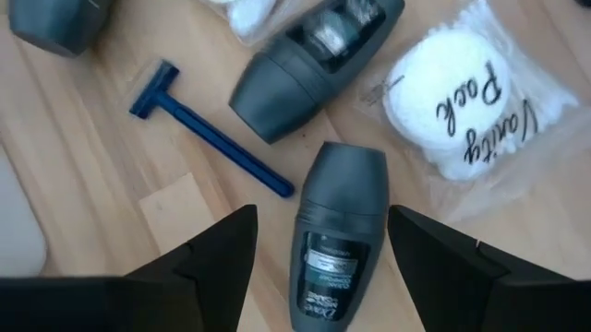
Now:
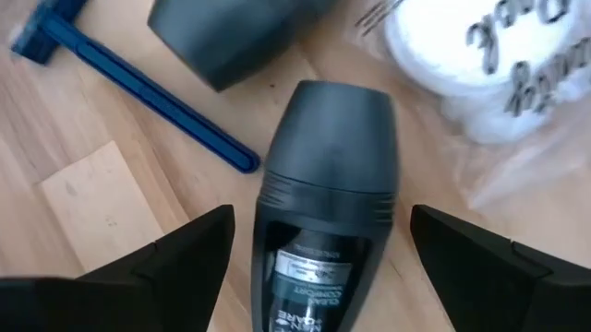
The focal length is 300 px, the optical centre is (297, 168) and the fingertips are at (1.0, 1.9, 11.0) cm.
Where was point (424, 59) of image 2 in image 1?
[408, 124]
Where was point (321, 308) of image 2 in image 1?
[337, 290]
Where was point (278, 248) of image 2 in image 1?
[309, 248]
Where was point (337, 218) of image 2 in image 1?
[348, 230]
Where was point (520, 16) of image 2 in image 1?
[469, 99]
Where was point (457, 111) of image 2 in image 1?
[432, 157]
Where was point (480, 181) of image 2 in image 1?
[450, 205]
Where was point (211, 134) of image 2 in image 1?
[260, 170]
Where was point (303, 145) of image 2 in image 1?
[327, 183]
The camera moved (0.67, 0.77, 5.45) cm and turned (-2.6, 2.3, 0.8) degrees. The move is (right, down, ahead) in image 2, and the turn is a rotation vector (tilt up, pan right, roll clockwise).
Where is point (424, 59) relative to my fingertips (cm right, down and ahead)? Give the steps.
Match in image 1: (408, 124)
Lens distortion: small
Without the rotation = (408, 124) rotated by (2.6, -2.3, -0.8) degrees = (395, 109)
Disparity in y = 109 - 59 = 50 px
Pixels from centre = 109 - 168 = -59 px
Depth = (focal length * move down - pixels from centre * move ahead) / disparity = (300 * 0.77 - (-59) * 5.45) / 50 = (231 - (-321.55)) / 50 = 552.55 / 50 = 11.1 cm
Right of the camera = (x - centre x) * depth / focal length = (424 - 297) * 11.1 / 300 = 4.7 cm
Down from the camera = (y - centre y) * depth / focal length = (59 - 168) * 11.1 / 300 = -4.0 cm
From the fingertips = (right, down, depth) - fingertips = (4.7, -4.0, 11.1) - (1.0, 1.9, 11.0) = (3.7, -5.9, 0.1) cm
Between the fingers? no
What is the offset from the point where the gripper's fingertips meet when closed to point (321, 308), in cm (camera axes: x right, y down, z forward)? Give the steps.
Match in image 1: (337, 290)
Lens distortion: small
Without the rotation = (337, 290) rotated by (2.6, -2.3, -0.8) degrees = (326, 273)
Disparity in y = 273 - 308 = -35 px
Pixels from centre = 273 - 168 = 105 px
Depth = (focal length * move down - pixels from centre * move ahead) / disparity = (300 * 0.77 - 105 * 5.45) / (-35) = (231 - 572.25) / (-35) = -341.25 / (-35) = 9.8 cm
Right of the camera = (x - centre x) * depth / focal length = (321 - 297) * 9.8 / 300 = 0.8 cm
Down from the camera = (y - centre y) * depth / focal length = (308 - 168) * 9.8 / 300 = 4.6 cm
From the fingertips = (right, down, depth) - fingertips = (0.8, 4.6, 9.8) - (1.0, 1.9, 11.0) = (-0.2, 2.7, -1.2) cm
Between the fingers? no
